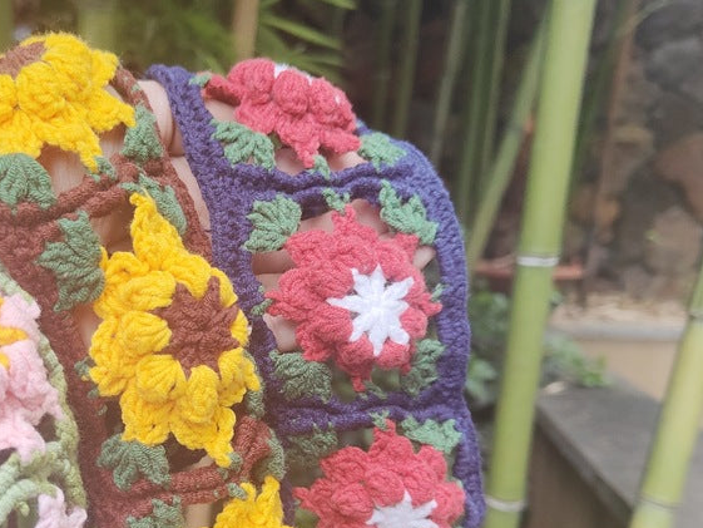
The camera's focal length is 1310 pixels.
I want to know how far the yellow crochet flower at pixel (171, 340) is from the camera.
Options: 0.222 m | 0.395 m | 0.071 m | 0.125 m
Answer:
0.395 m
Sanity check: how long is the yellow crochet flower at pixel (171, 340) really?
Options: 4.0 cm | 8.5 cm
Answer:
8.5 cm
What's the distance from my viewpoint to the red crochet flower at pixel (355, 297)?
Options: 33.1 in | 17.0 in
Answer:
17.0 in
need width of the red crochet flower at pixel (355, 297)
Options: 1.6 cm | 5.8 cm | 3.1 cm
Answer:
5.8 cm
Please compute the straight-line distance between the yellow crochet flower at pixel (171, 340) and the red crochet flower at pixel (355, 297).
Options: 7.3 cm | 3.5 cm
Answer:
7.3 cm
